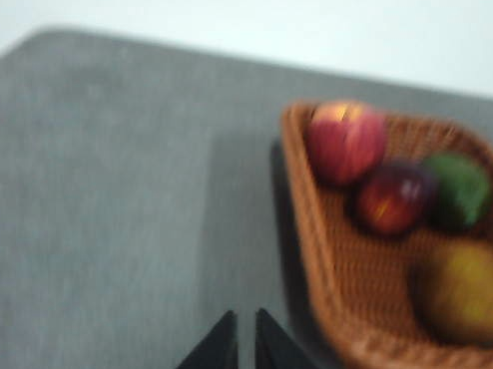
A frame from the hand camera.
Q: If a hook dragged the red fruit at (x=395, y=196) horizontally until it reached the nearer side edge of the picture, would it move left or right?
A: right
Q: A crop window starts centred on the image; to move it farther from the red apple at (x=346, y=132), should it slide left or right?
A: left
Q: If the two vertical halves of the frame changed places, would the red apple at (x=346, y=132) be found to the left of the centre line?
A: yes
Q: Suppose a fan blew on the basket at (x=355, y=269) from the side that faces the centre of the picture. Which way would it get pushed, right or left?
A: right
Q: Which of the red apple at (x=346, y=132) or the red fruit at (x=395, y=196) would a wiper moving downward from the image's top border reach sooner?
A: the red apple
